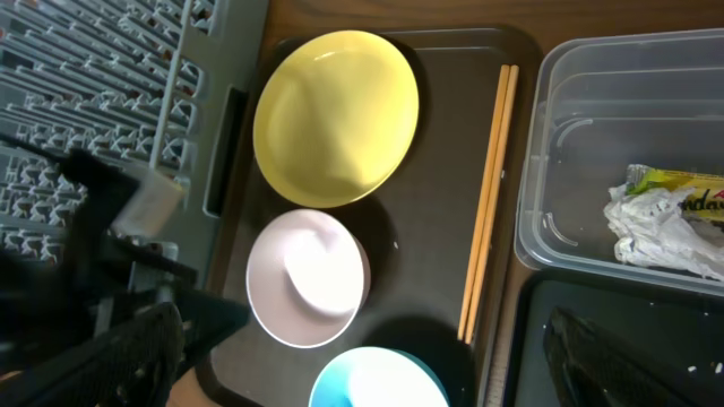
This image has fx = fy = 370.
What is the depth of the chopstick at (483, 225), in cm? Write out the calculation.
Real span ≈ 23.9 cm
Edges: (465, 341), (510, 66)
Span in the image = √((510 − 465)² + (341 − 66)²) = 279 px
Distance from the camera = focal length × real span / span in the image = 370 × 23.9 / 279 = 31.7 cm
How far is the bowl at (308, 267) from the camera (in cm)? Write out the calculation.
Real span ≈ 11.6 cm
Edges: (260, 234), (349, 322)
Span in the image = √((349 − 260)² + (322 − 234)²) = 125 px
Distance from the camera = focal length × real span / span in the image = 370 × 11.6 / 125 = 34.3 cm
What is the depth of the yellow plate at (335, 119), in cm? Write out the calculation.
Real span ≈ 18.6 cm
Edges: (270, 184), (401, 53)
Span in the image = √((401 − 270)² + (184 − 53)²) = 185 px
Distance from the camera = focal length × real span / span in the image = 370 × 18.6 / 185 = 37.2 cm
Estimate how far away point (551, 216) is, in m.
0.29
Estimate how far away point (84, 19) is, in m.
0.54
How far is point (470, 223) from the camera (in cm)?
31.7
